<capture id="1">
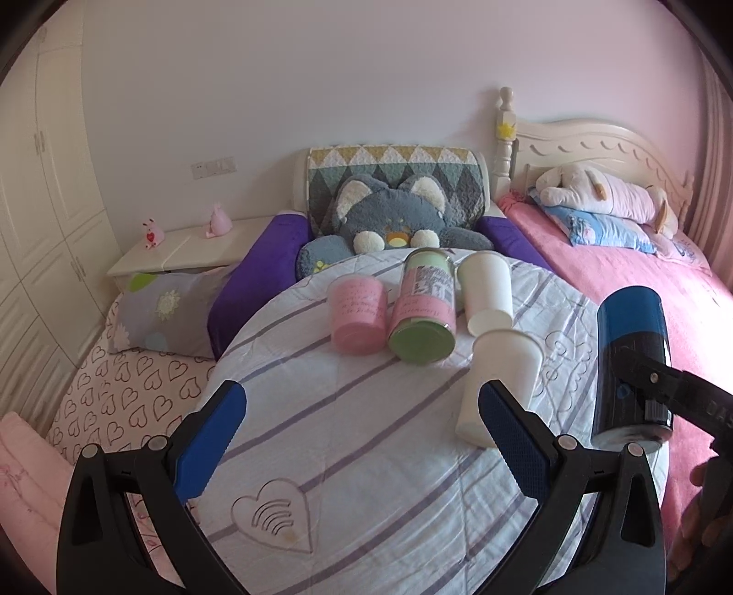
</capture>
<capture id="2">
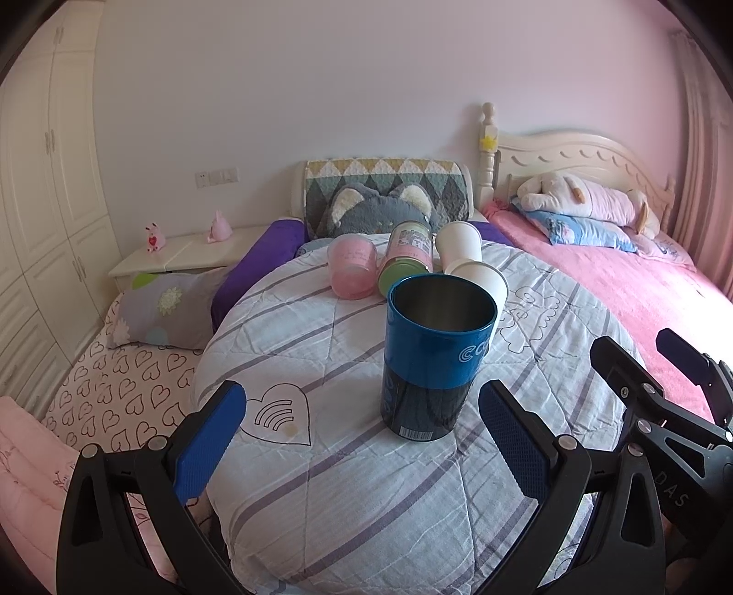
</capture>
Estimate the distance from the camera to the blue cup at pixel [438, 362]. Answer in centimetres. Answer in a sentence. The blue cup at pixel [438, 362] has a depth from the camera of 14.5 cm.
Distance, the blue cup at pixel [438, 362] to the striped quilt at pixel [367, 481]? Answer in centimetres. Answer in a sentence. The striped quilt at pixel [367, 481] lies at a distance from the blue cup at pixel [438, 362] of about 10.0 cm.
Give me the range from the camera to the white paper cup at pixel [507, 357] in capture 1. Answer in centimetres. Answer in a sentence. Seen from the camera, the white paper cup at pixel [507, 357] in capture 1 lies at a depth of 20.5 cm.
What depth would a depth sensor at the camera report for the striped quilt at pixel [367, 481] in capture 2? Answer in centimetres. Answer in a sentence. The distance between the lens and the striped quilt at pixel [367, 481] in capture 2 is 16.5 cm.
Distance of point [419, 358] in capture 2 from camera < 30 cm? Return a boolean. true
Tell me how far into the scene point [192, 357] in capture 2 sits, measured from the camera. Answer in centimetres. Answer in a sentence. The depth of point [192, 357] in capture 2 is 84.3 cm.
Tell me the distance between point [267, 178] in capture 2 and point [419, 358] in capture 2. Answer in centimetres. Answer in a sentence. The real-world distance between point [267, 178] in capture 2 and point [419, 358] in capture 2 is approximately 131.6 cm.
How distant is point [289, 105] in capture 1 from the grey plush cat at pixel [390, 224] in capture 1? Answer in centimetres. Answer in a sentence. From the grey plush cat at pixel [390, 224] in capture 1 to point [289, 105] in capture 1 it is 69.6 cm.
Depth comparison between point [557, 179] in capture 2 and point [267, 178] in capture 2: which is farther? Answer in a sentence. Between point [557, 179] in capture 2 and point [267, 178] in capture 2, the more distant from the lens is point [267, 178] in capture 2.
